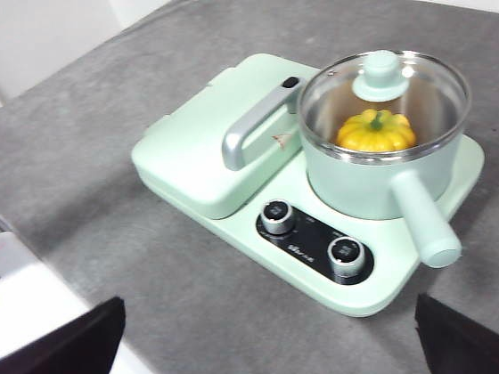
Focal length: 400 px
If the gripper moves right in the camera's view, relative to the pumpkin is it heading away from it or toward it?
toward it
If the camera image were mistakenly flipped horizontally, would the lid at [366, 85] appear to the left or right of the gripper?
left
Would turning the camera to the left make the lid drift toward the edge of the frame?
yes
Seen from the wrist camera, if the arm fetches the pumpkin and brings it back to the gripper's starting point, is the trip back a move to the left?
yes
